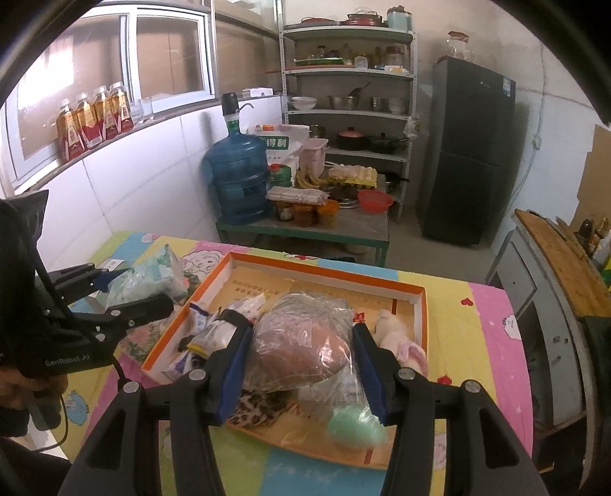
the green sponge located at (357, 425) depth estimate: 160mm
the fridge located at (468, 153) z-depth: 1205mm
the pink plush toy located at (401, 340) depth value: 202mm
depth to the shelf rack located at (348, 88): 1563mm
